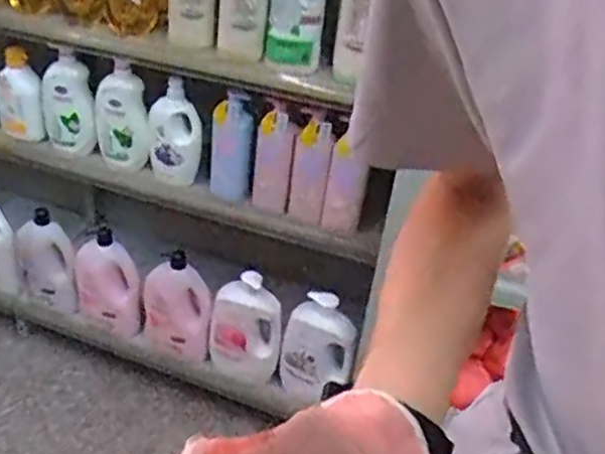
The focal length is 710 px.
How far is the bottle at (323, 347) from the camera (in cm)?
149.2
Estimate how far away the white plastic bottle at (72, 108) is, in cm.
151.4
